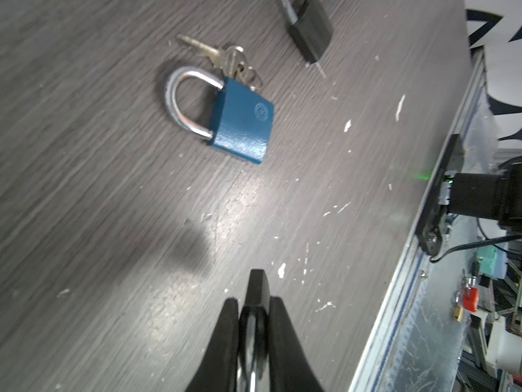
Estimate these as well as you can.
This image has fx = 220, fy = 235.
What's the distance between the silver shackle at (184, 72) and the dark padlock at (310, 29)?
Estimated: 3.9 in.
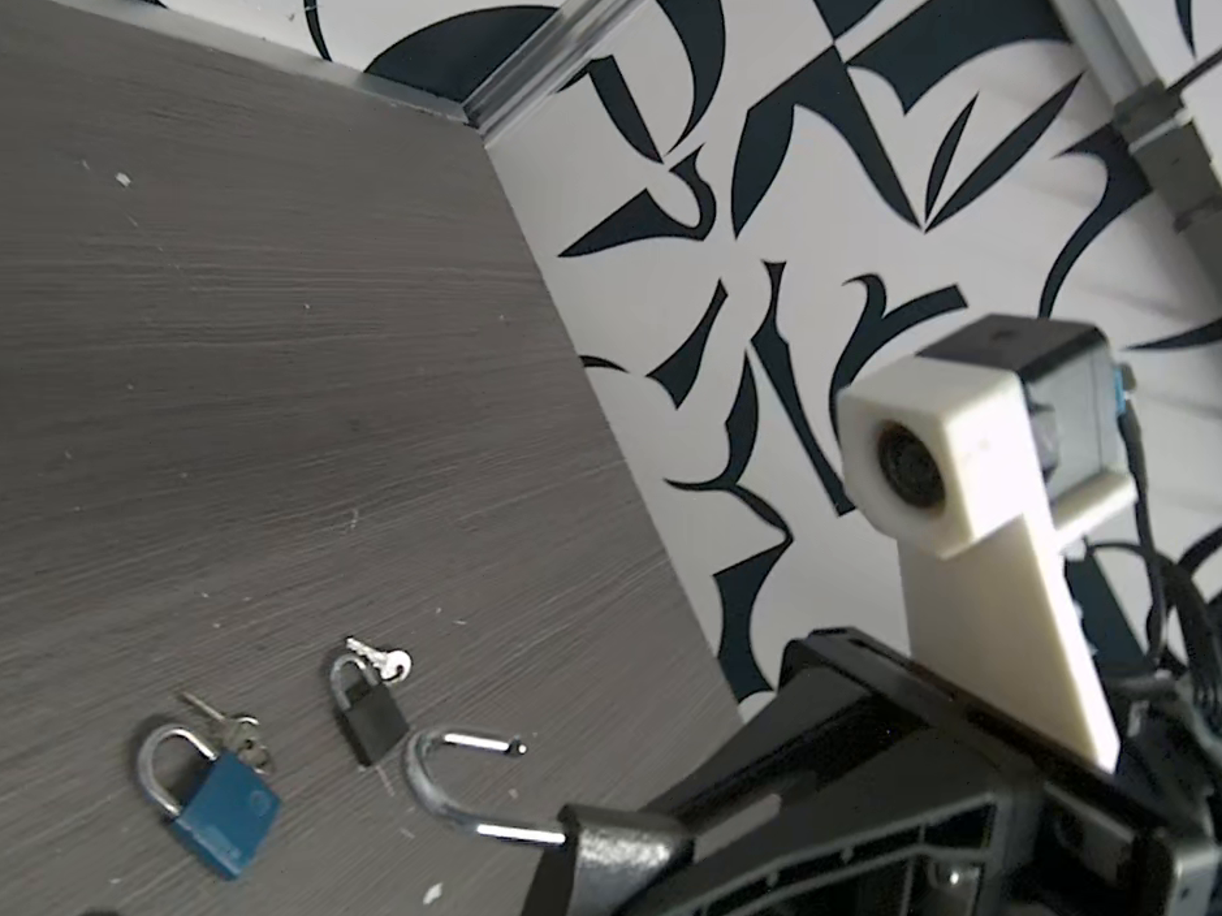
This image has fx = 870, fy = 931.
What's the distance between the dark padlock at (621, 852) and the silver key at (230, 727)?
Estimated: 11.0 in.
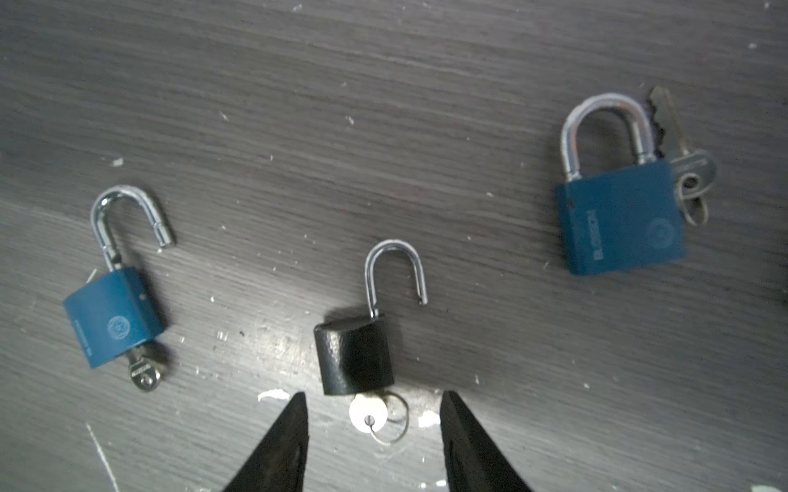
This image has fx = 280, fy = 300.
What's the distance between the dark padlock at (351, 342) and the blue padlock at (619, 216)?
Estimated: 4.4 in.
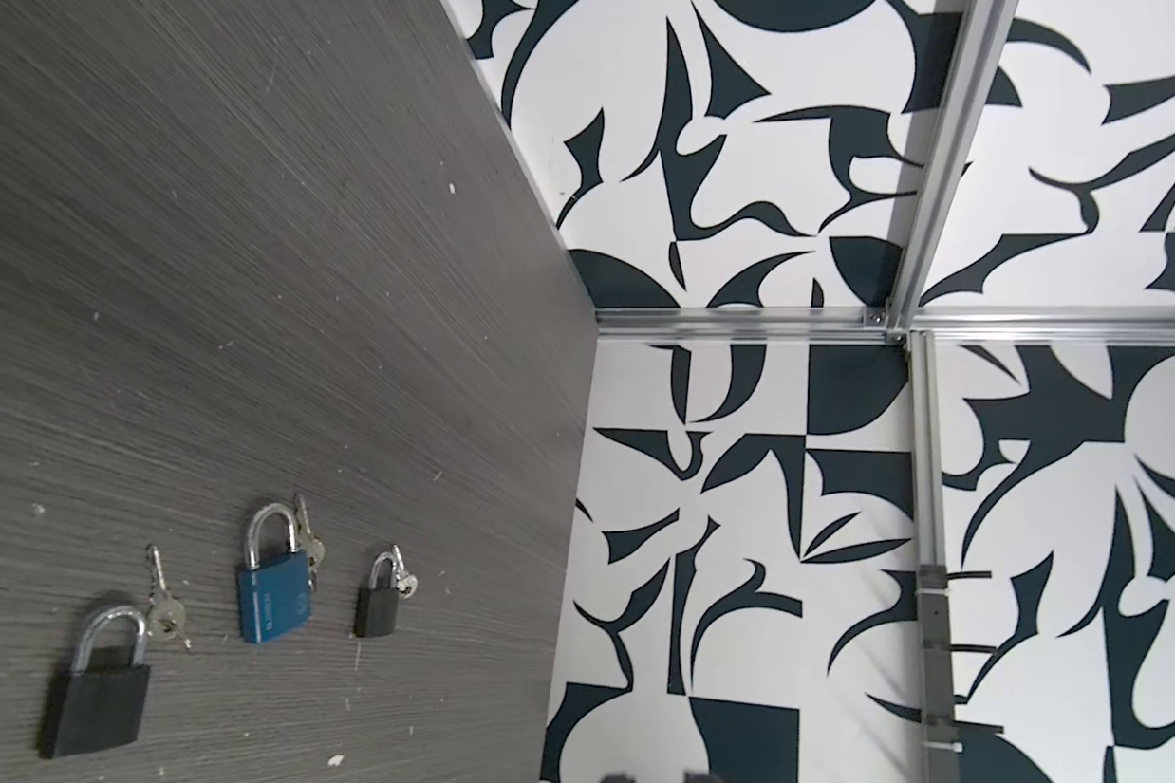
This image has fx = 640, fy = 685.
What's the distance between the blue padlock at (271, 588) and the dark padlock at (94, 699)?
Estimated: 3.4 in.
